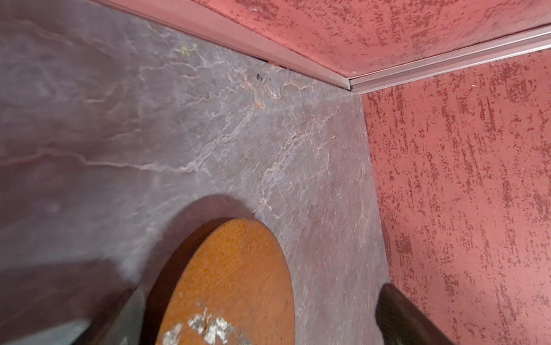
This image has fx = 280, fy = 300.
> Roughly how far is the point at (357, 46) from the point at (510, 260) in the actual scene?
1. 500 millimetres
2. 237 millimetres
1. 500 millimetres
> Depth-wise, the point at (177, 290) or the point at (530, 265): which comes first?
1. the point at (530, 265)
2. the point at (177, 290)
2. the point at (177, 290)
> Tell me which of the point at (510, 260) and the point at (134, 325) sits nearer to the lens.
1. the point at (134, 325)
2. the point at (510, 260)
1. the point at (134, 325)
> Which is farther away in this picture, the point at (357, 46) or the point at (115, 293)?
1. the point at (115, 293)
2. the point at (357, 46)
2. the point at (357, 46)
